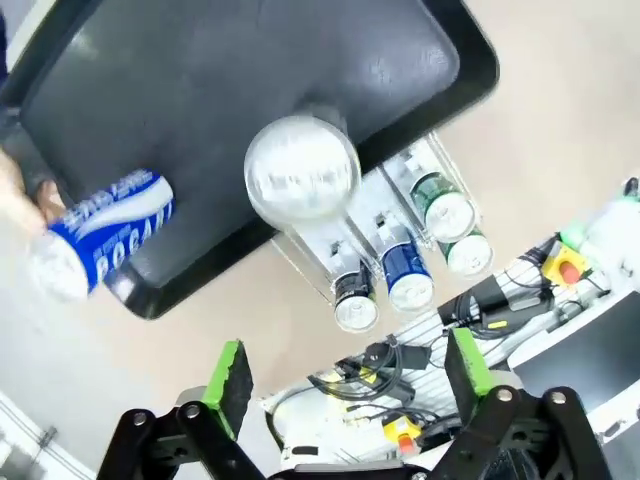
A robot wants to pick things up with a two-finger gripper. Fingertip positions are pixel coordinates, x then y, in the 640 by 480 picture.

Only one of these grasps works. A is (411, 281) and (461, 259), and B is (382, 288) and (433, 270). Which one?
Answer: B

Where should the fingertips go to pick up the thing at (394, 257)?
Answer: [[378, 288], [437, 269]]

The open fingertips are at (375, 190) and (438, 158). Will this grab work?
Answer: No

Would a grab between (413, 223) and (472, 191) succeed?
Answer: Yes

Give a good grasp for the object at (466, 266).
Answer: [[420, 250], [484, 205]]

